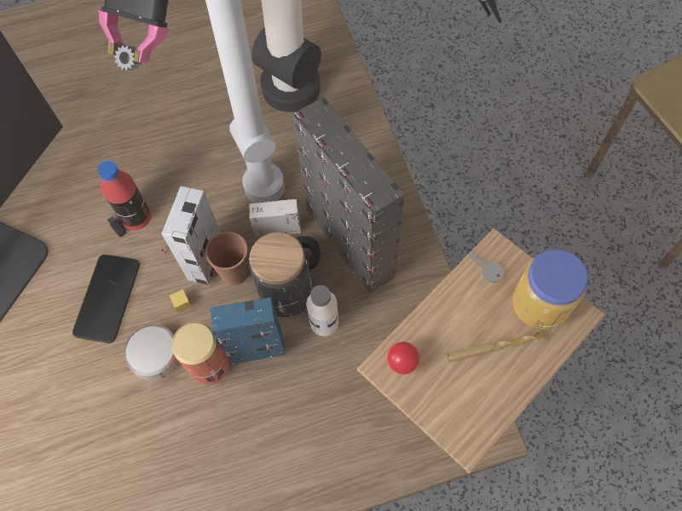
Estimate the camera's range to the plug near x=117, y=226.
As far as I can tell, the plug near x=117, y=226 is 123.6 cm from the camera.
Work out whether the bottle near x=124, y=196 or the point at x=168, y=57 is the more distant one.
Of the bottle near x=124, y=196 and the point at x=168, y=57, the one with the larger depth is the point at x=168, y=57.
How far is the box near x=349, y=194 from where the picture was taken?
The box near x=349, y=194 appears at a camera distance of 96.6 cm.
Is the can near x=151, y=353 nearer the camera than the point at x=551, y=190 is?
yes
